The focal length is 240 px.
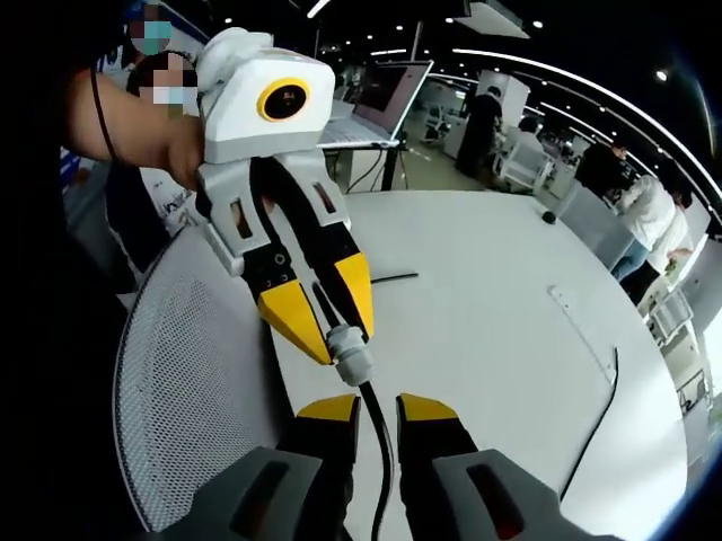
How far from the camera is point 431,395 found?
27.6cm

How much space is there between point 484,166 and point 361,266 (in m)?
3.85

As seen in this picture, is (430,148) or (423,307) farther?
(430,148)

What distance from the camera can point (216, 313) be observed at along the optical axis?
0.24 meters

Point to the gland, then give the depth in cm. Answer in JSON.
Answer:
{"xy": [348, 348], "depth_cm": 11.9}

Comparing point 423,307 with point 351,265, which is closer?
point 351,265

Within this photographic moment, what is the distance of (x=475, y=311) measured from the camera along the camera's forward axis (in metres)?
0.38

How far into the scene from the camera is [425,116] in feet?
12.02

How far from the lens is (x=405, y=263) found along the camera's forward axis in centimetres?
44.1

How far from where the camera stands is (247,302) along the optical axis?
312mm

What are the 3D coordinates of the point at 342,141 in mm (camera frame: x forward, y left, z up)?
(485, 63, 321)

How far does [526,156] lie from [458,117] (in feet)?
6.01

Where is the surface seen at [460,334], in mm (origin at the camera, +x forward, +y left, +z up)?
(347, -142, -85)

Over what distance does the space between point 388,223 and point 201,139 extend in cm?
44.5

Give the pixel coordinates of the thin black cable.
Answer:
(384,449)

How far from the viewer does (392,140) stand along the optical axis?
0.51m

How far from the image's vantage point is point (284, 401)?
0.26 m

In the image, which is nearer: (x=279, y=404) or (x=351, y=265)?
(x=351, y=265)

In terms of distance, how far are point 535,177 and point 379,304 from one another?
2821 millimetres
